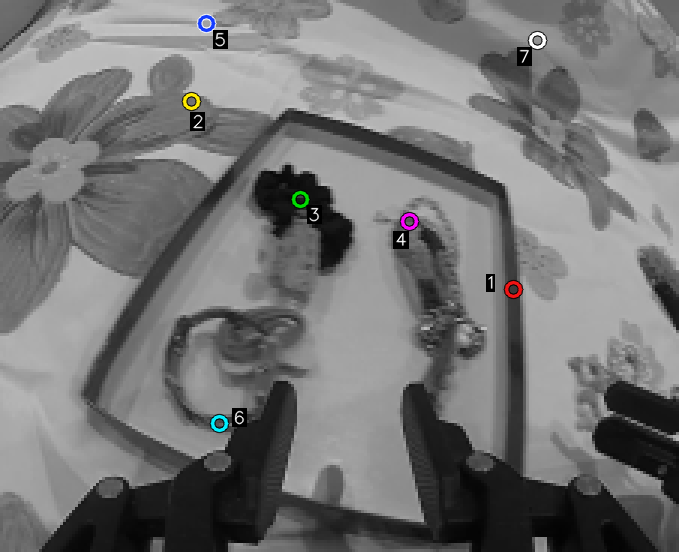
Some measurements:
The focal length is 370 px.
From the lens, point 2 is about 11 inches away.
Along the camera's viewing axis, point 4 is 10 inches out.
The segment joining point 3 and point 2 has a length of 6 inches.
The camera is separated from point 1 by 9 inches.
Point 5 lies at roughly 13 inches from the camera.
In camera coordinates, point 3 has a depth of 10 inches.
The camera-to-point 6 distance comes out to 6 inches.
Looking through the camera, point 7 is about 16 inches away.
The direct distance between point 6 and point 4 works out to 7 inches.
